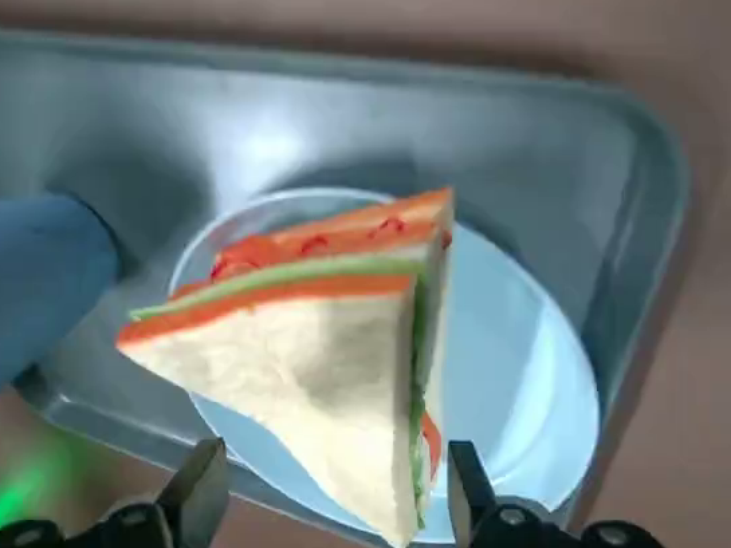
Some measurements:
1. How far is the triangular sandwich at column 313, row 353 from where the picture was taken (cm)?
15 cm.
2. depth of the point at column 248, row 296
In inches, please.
Approximately 6 in.
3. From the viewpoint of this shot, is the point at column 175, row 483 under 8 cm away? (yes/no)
No.
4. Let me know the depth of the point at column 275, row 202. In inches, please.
Close to 7 in.
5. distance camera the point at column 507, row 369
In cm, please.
It's about 19 cm away.
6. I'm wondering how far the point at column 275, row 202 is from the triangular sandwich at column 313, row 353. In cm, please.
Looks like 6 cm.
